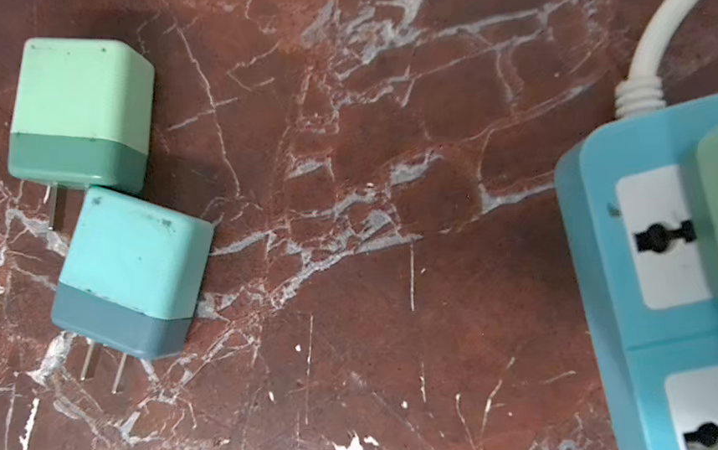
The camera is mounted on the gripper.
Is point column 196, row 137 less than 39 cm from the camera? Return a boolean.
True
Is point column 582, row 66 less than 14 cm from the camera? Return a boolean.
False
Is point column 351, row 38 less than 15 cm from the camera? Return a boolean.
False
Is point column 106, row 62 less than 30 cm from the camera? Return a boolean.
True
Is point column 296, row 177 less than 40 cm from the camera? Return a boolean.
True
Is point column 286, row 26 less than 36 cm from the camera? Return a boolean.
True
